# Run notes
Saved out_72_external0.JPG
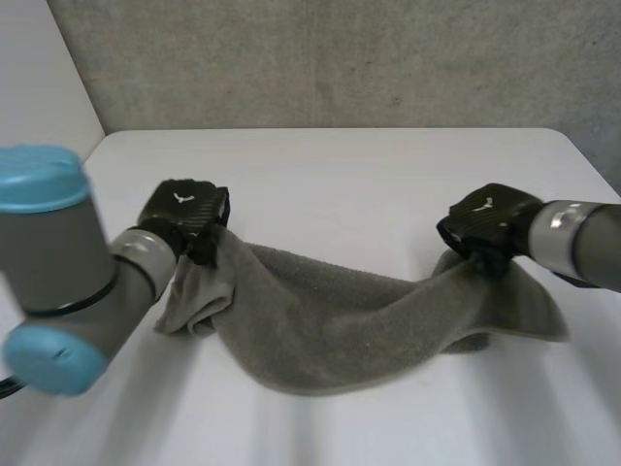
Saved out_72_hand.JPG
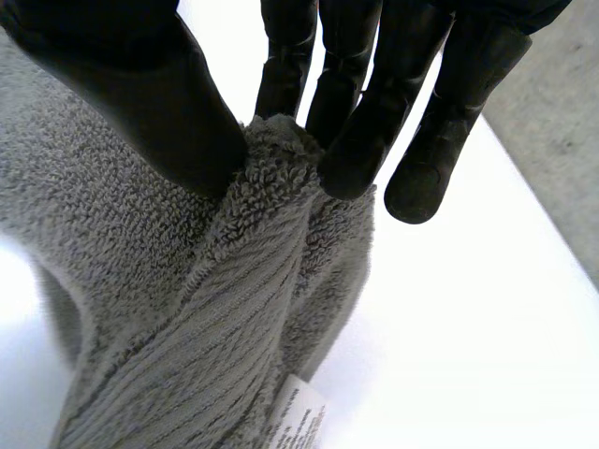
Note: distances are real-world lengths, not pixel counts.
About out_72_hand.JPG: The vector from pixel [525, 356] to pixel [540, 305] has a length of 9.7 centimetres.
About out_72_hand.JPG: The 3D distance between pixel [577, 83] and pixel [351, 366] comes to 54.2 centimetres.
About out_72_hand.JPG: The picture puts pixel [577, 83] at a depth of 52.6 centimetres.
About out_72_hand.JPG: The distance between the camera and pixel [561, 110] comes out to 54.6 centimetres.
